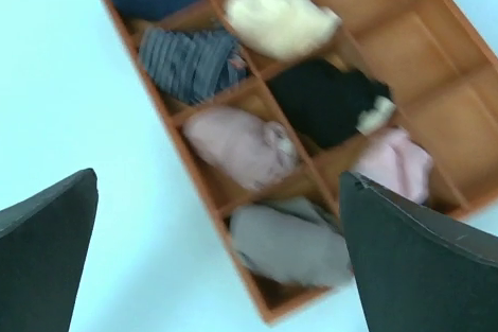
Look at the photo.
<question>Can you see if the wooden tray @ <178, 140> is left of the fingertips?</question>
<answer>Yes</answer>
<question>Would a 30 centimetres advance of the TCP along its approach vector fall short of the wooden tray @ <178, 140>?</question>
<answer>No</answer>
